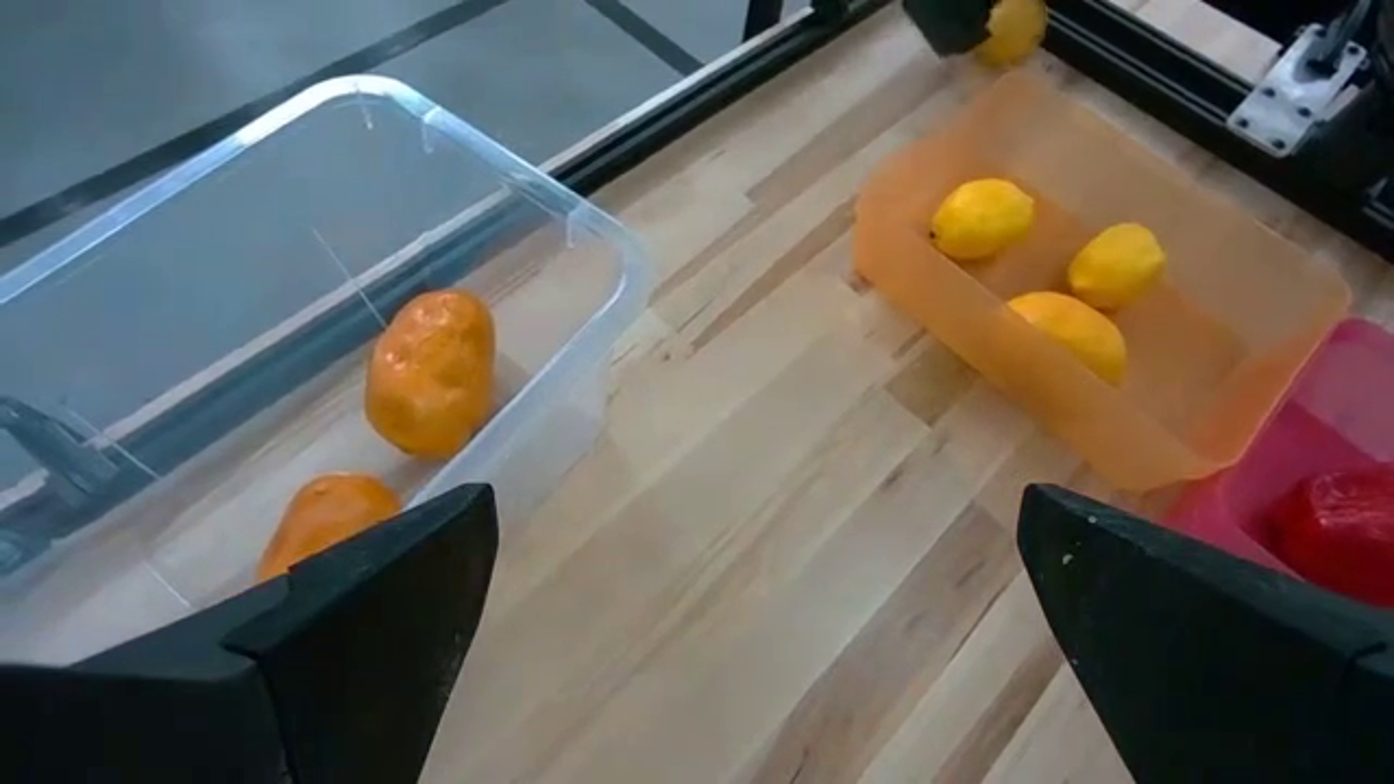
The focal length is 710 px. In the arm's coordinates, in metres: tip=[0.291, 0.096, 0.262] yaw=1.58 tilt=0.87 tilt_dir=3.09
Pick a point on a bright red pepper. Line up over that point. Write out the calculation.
Bright red pepper: at (1334, 519)
Spot straight below the gripper: (684, 713)
Gap right in the picture ≈ 0.310 m
Gap up in the picture ≈ 0.080 m
Picture right, in the arm's axes = (cos(yaw), sin(yaw)) = (cos(1.58), sin(1.58)) = (-0.009, 1.000)
Picture up, in the arm's axes = (-sin(yaw), cos(yaw)) = (-1.000, -0.009)
Move = gap right · picture right + gap up · picture up = 0.310 · (-0.009, 1.000) + 0.080 · (-1.000, -0.009) = (-0.083, 0.309) m
New position = tip + move = (0.291, 0.096) + (-0.083, 0.309) = (0.208, 0.405) m
Length of the move = √((-0.083)² + 0.309²) = 0.320 m
Lined up before moving (within 0.02 m)? 0.320 ≥ 0.02, so no
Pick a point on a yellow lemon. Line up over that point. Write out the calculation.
Yellow lemon: at (1053, 312)
Spot straight below the gripper: (684, 713)
Gap right in the picture ≈ 0.211 m
Gap up in the picture ≈ 0.212 m
Picture right, in the arm's axes = (cos(yaw), sin(yaw)) = (cos(1.58), sin(1.58)) = (-0.009, 1.000)
Picture up, in the arm's axes = (-sin(yaw), cos(yaw)) = (-1.000, -0.009)
Move = gap right · picture right + gap up · picture up = 0.211 · (-0.009, 1.000) + 0.212 · (-1.000, -0.009) = (-0.214, 0.209) m
New position = tip + move = (0.291, 0.096) + (-0.214, 0.209) = (0.077, 0.305) m
Length of the move = √((-0.214)² + 0.209²) = 0.299 m
Lined up before moving (within 0.02 m)? 0.299 ≥ 0.02, so no
